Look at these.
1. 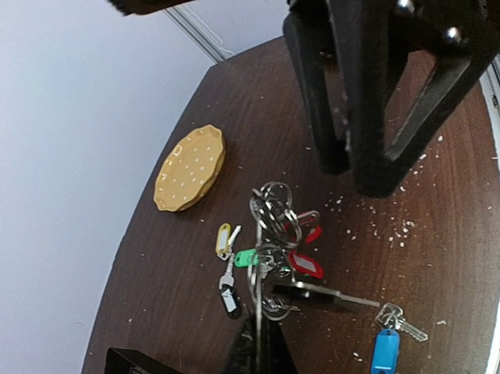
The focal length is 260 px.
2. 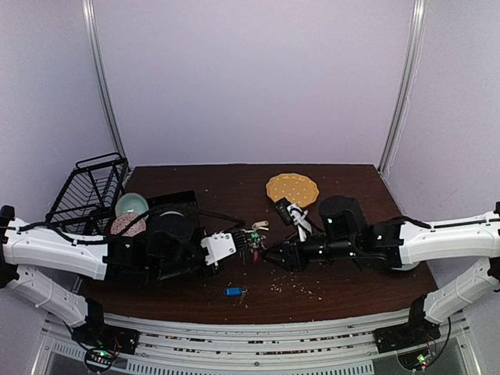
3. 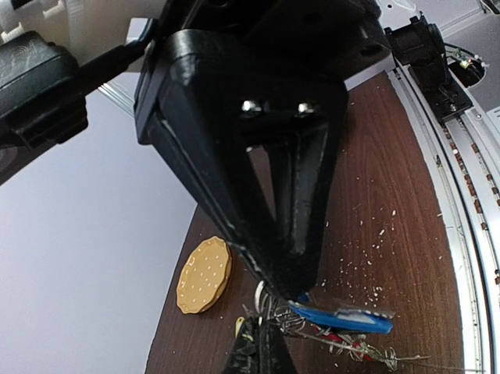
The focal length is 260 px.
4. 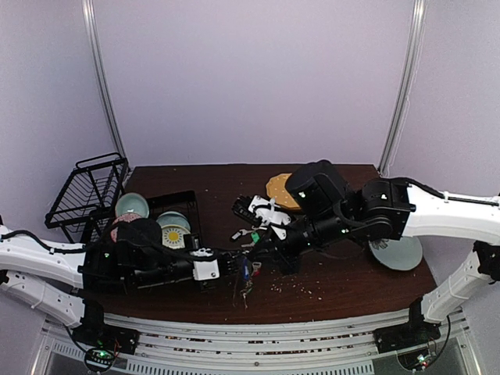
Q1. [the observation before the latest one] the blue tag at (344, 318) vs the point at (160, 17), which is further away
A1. The blue tag at (344, 318).

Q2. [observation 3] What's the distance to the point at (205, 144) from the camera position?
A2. 62 mm.

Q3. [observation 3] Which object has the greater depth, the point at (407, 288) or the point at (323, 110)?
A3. The point at (407, 288).

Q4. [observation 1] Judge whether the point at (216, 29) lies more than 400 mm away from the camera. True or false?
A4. True.

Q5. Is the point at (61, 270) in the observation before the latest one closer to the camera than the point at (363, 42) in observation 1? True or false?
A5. False.

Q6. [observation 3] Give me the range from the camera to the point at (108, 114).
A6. 753 mm.

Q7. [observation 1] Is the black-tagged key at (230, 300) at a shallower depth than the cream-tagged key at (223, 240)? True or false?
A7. True.

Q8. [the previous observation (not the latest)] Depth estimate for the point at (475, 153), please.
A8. 274 mm.

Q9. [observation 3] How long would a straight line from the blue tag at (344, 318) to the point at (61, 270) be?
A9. 686 mm.

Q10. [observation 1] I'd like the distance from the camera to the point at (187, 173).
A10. 509 mm.

